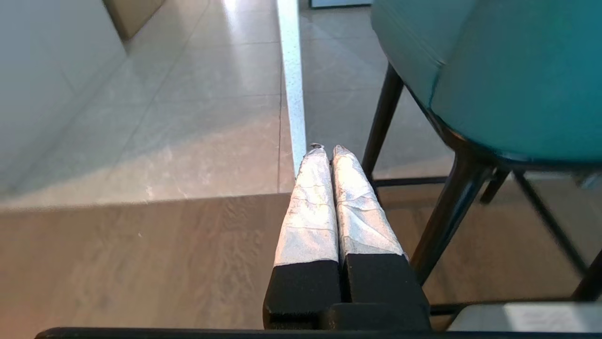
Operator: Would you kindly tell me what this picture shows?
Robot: It shows a gripper held above a wood and tile floor, beside a teal seat with dark legs.
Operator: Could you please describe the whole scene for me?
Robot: The view looks down past a gripper with two pale, wrapped fingers on black mounts. Below is a floor that is part brown wood and part light tile, with sunlight and shadow across the tiles. On the right is a teal seat with dark legs, and a white cabinet-like surface is at the upper left.
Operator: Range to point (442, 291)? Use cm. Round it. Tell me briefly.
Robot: Approximately 77cm.
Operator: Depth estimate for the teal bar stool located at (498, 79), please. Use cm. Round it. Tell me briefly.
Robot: Roughly 26cm from the viewpoint.
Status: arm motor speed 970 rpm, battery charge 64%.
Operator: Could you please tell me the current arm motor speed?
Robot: The arm motor speed is 970 rpm.
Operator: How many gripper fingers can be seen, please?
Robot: There are two gripper fingers.
